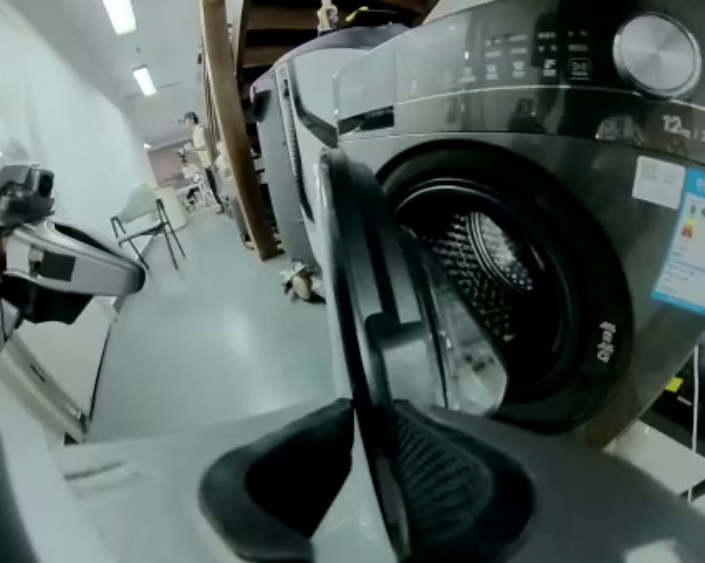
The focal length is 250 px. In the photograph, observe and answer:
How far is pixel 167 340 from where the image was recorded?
4.170 ft

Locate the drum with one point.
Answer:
(479, 269)

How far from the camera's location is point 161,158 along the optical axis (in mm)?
4344

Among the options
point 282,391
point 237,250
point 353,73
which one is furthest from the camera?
point 237,250

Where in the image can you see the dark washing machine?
(588, 103)

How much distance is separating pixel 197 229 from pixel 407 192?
3734mm

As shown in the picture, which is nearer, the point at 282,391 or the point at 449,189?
the point at 449,189

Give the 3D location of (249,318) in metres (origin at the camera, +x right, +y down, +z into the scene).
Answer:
(-0.556, 0.199, 1.303)

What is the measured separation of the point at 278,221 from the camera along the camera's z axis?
114.2 cm

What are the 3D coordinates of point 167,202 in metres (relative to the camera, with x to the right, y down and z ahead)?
(-2.924, -1.222, 3.432)

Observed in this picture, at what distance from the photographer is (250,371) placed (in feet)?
3.254

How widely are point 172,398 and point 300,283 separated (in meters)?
0.797

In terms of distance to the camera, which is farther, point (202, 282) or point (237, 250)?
point (237, 250)

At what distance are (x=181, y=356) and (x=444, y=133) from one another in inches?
56.86

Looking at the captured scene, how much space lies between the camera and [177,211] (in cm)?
361.6

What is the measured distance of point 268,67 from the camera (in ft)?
4.449

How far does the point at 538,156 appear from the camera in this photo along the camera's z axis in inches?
6.89

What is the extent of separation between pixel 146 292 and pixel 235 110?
162.6 cm

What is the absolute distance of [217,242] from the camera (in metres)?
2.537
